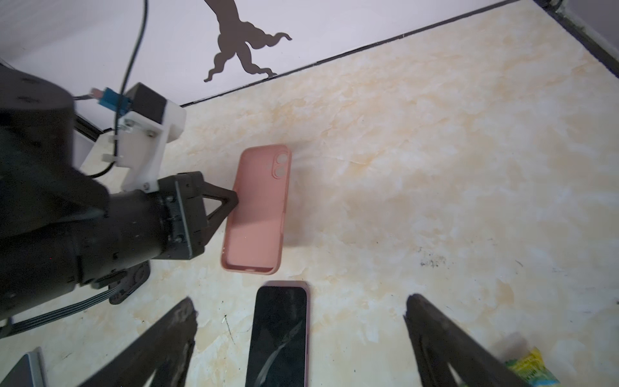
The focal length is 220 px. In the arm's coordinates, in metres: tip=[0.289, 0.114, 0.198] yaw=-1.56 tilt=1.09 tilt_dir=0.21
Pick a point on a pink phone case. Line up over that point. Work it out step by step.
Pink phone case: at (254, 226)
Where the gripper would land: (354, 325)
Error right in the image ≈ -0.095 m
Error up in the image ≈ 0.093 m
Image right, in the arm's axes = (cos(yaw), sin(yaw)) = (cos(-1.56), sin(-1.56)) = (0.011, -1.000)
Image up, in the arm's axes = (-sin(yaw), cos(yaw)) = (1.000, 0.011)
Move = error right × image right + error up × image up = -0.095 × (0.011, -1.000) + 0.093 × (1.000, 0.011) = (0.092, 0.096) m
Goal = tip + move = (0.289, 0.114) + (0.092, 0.096) = (0.381, 0.210) m
Distance to move = √(0.092² + 0.096²) = 0.133 m
Lined up before the move (within 0.02 m)? 0.133 ≥ 0.02, so no
